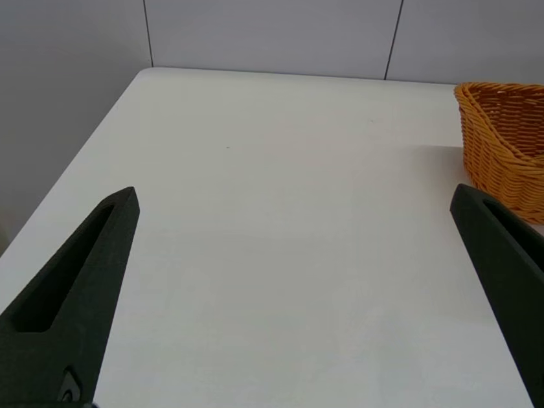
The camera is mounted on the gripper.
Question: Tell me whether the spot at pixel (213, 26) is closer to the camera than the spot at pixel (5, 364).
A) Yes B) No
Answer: B) No

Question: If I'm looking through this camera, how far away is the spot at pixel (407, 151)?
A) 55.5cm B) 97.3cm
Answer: A) 55.5cm

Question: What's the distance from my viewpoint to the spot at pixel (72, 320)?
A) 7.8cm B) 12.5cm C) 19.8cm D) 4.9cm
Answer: A) 7.8cm

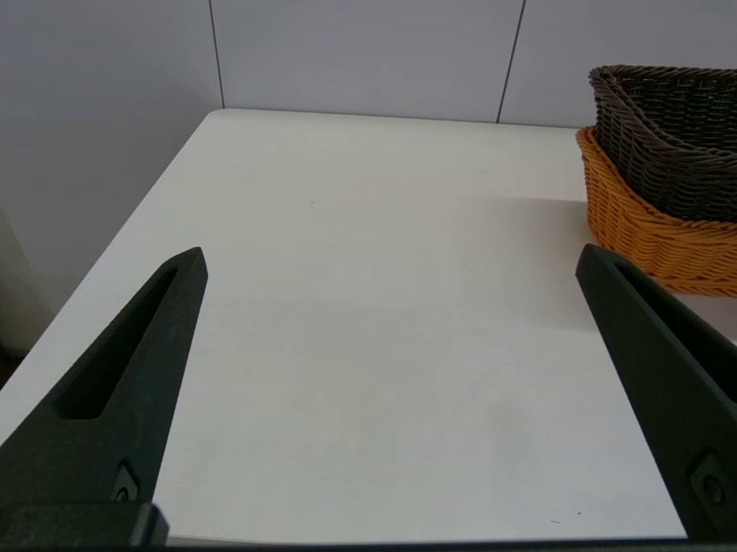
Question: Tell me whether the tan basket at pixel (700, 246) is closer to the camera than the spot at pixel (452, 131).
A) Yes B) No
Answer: A) Yes

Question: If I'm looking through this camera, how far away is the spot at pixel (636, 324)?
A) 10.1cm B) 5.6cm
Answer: A) 10.1cm

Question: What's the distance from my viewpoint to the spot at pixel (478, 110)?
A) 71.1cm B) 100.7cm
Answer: A) 71.1cm

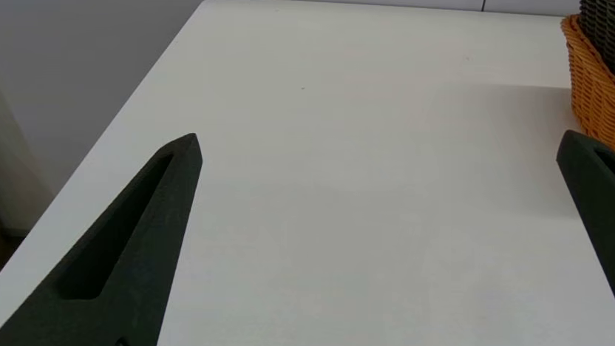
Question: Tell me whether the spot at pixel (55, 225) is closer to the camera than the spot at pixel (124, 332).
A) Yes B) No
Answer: B) No

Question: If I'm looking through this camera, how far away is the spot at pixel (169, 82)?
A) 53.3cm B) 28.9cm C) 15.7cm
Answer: A) 53.3cm

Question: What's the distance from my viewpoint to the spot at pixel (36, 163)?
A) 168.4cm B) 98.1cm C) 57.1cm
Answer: B) 98.1cm

